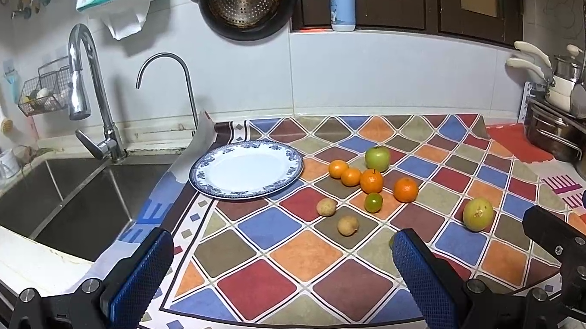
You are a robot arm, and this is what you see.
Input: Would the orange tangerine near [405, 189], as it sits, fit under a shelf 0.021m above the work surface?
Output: no
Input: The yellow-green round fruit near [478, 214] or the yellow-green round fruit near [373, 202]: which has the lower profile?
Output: the yellow-green round fruit near [373, 202]
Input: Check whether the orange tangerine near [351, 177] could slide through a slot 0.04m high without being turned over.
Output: yes
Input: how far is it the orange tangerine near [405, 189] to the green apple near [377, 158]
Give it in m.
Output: 0.094m
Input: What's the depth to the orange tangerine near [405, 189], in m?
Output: 0.375m
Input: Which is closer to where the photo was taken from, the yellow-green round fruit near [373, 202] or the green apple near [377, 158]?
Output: the yellow-green round fruit
